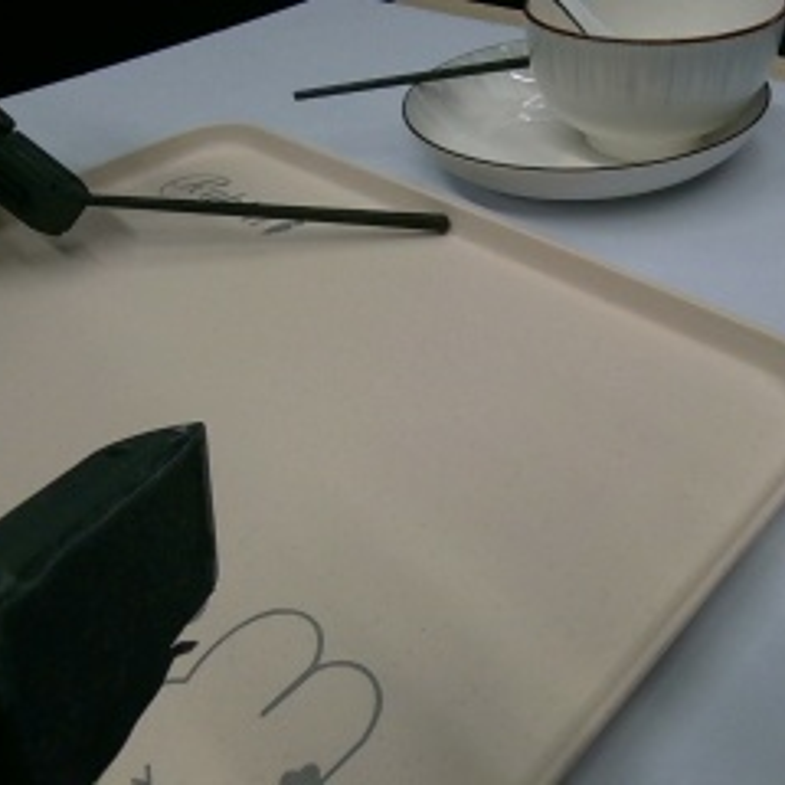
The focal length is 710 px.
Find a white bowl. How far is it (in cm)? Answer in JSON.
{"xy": [652, 83], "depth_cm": 28.8}
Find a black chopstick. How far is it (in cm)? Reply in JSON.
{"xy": [508, 63], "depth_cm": 37.5}
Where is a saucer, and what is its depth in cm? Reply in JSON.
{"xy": [485, 122], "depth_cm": 37.8}
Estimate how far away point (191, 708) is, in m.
0.171
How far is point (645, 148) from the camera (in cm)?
31.9
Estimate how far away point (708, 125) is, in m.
0.309
